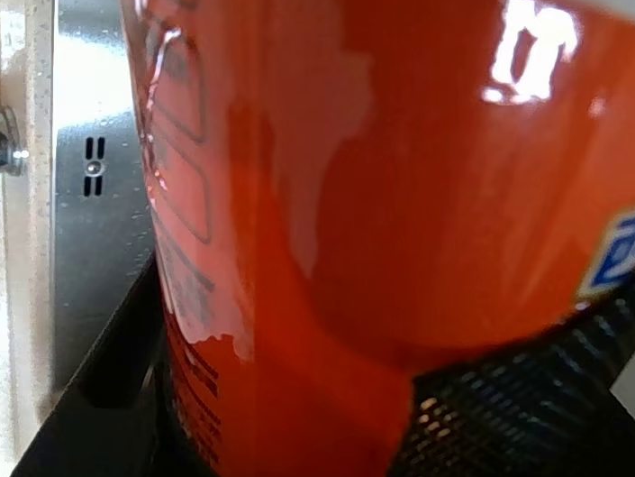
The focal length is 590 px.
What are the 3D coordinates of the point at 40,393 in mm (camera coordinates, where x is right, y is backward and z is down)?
(-255, -515, 142)

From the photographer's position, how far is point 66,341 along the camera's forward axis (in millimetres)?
498

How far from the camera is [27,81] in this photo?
398 millimetres

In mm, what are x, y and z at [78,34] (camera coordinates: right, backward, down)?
(-158, -382, -135)

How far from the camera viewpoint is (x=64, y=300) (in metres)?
0.48

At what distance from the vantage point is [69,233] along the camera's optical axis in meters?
0.45

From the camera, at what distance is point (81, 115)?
41.2 cm

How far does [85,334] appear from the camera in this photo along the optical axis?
502 mm

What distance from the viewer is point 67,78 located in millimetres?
395

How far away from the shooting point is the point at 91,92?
405mm

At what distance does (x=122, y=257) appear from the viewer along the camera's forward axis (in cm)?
48.4

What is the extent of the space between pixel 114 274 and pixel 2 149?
13.4 cm

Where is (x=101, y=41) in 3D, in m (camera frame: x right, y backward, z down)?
(-0.144, -0.386, -0.131)
